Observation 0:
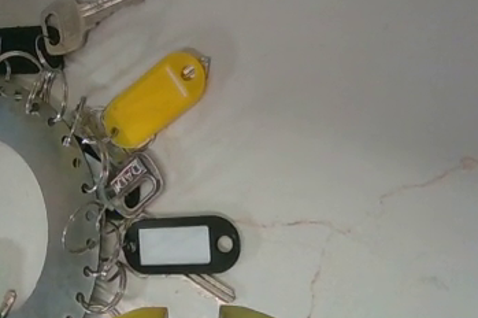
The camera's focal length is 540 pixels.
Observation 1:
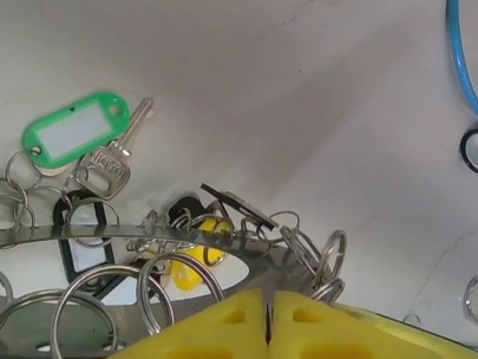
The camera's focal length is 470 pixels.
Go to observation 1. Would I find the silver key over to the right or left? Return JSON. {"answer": "left"}
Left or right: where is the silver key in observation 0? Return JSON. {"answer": "left"}
